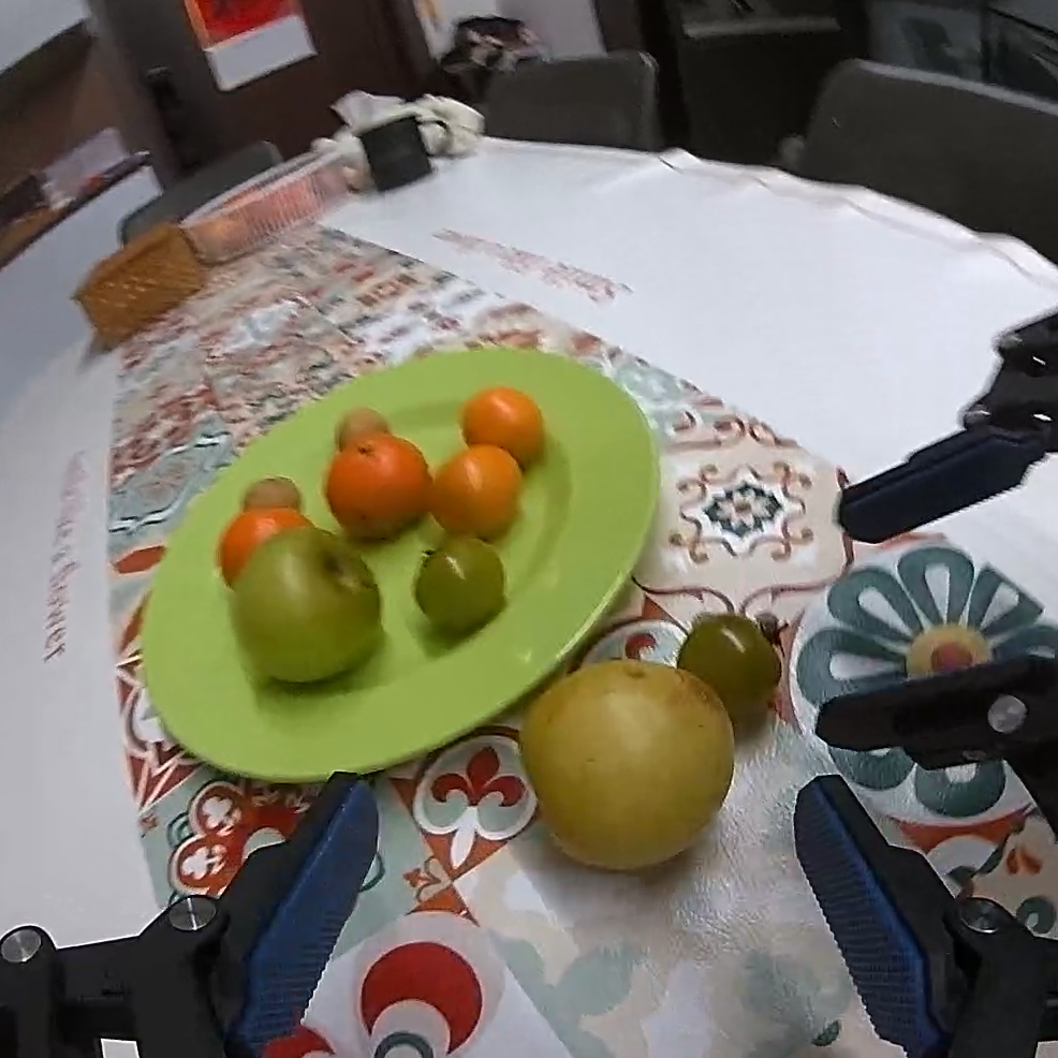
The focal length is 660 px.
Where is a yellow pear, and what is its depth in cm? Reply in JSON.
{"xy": [627, 763], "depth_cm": 13.1}
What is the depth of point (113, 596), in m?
0.284
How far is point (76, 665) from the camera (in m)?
0.258
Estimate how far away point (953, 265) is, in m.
0.326
